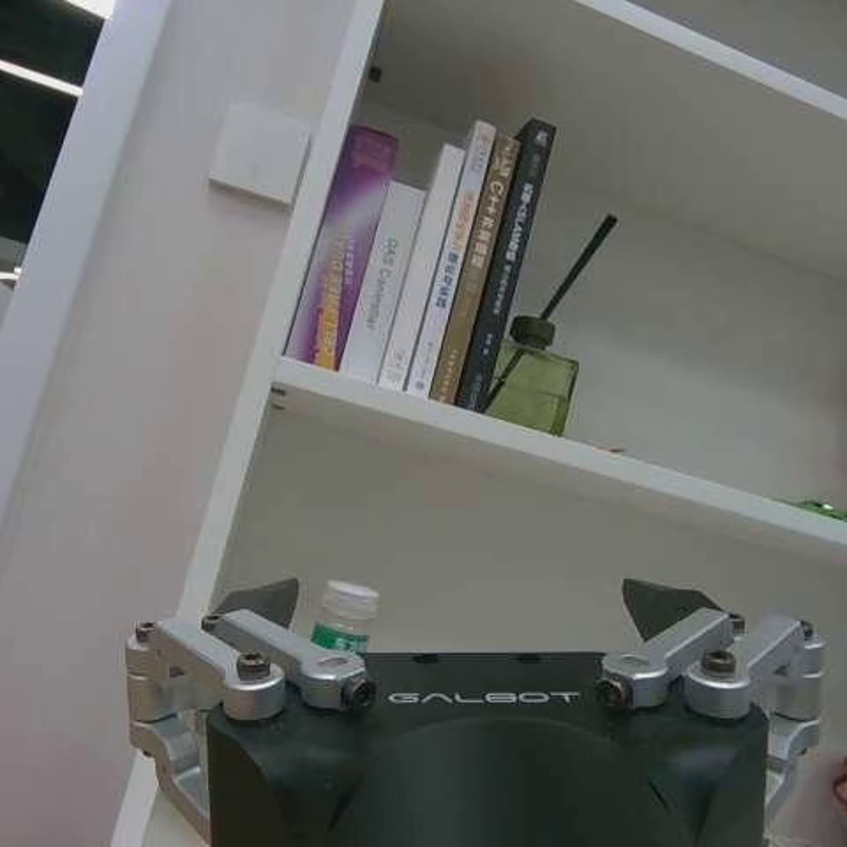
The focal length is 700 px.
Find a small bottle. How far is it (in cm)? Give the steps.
Location: (346, 616)
Edge pixels: (322, 610), (369, 623)
Size in the image = sqrt((369 - 322)^2 + (623 - 610)^2) = 49 px
True size: about 3.5 cm
Distance = focal length * true size / size in the image = 700 * 3.5 / 49 = 50.0 cm
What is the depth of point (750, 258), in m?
0.82
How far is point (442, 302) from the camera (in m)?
0.55
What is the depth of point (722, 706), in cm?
13.6
